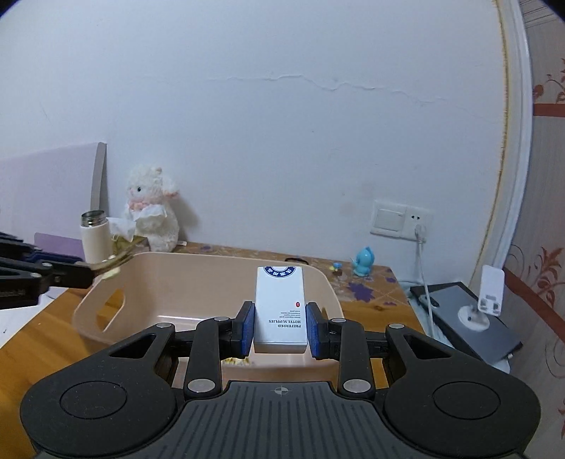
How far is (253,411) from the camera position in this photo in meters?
0.049

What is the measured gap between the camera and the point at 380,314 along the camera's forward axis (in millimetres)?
486

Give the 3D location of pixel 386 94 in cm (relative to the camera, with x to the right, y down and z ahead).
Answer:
(26.1, -37.9, 53.4)

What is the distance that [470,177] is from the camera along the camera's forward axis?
0.584 m

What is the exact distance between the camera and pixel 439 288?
654 mm

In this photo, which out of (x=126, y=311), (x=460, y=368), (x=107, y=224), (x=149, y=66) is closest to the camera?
(x=460, y=368)

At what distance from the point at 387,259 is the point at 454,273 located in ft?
0.820

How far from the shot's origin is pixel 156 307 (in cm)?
40.4

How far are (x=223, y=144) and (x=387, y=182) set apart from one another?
42.8cm

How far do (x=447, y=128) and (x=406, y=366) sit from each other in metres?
0.719

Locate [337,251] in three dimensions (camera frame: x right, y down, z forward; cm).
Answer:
(15.3, 0.8, 70.4)

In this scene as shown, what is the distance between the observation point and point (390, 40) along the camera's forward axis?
1.543ft

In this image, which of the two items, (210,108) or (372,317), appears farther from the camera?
(210,108)

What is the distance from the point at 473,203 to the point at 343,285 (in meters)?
0.469

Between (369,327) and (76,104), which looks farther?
(76,104)

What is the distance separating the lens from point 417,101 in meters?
0.528

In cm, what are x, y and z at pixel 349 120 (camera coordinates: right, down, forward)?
(16.6, -30.9, 57.2)

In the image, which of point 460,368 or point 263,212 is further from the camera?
point 263,212

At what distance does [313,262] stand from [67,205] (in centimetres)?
77.5

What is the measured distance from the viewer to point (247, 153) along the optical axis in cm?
62.4

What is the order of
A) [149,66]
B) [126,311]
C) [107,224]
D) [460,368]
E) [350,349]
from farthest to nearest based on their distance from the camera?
[149,66] → [107,224] → [126,311] → [350,349] → [460,368]

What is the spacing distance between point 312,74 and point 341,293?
0.518 m

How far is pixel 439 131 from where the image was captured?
550mm
